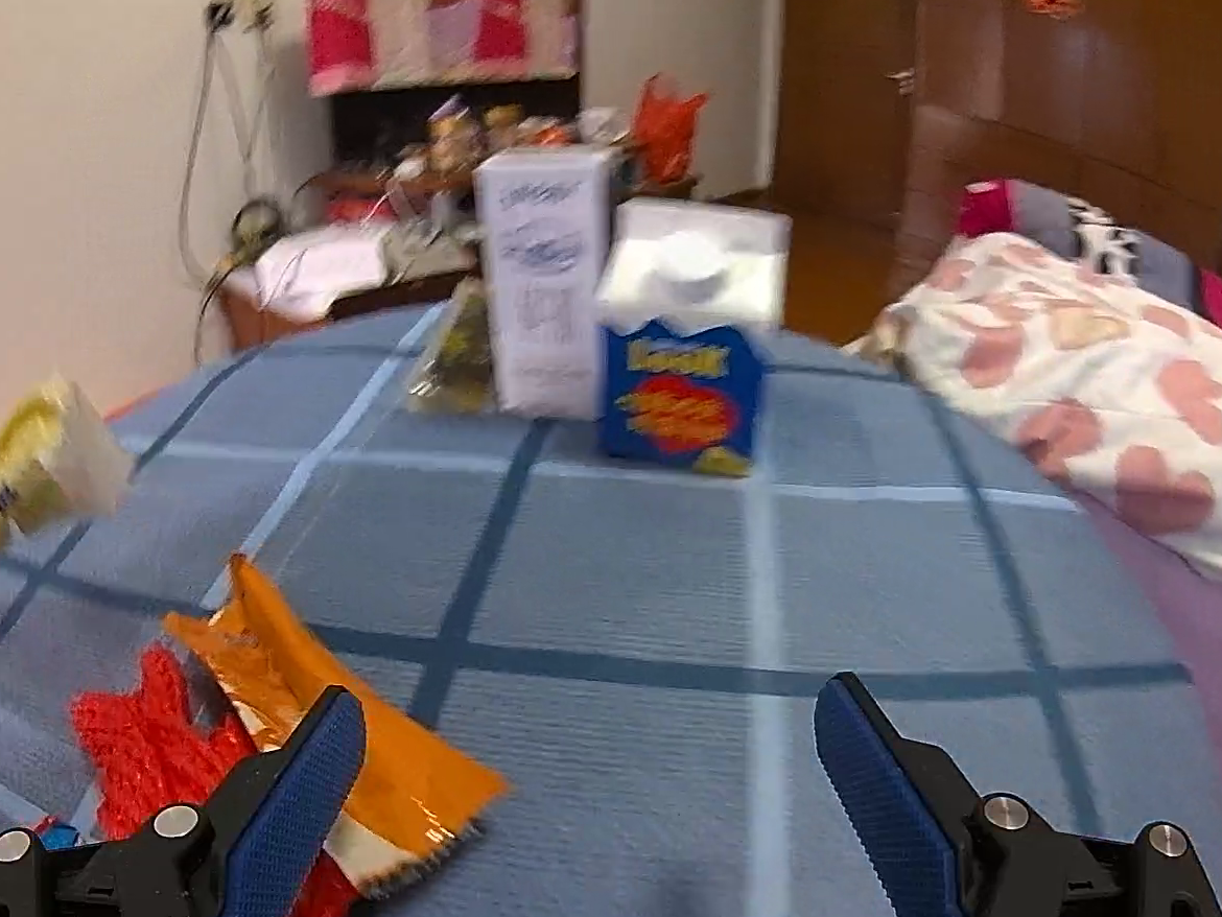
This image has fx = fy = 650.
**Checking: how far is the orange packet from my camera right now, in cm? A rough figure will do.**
Roughly 13 cm.

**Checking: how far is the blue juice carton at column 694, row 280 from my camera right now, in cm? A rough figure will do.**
Roughly 24 cm.

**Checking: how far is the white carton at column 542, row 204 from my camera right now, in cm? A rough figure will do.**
Roughly 25 cm.

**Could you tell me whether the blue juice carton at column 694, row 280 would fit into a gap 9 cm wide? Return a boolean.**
True

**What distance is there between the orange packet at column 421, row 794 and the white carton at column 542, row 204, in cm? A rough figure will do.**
Around 23 cm, point to point.

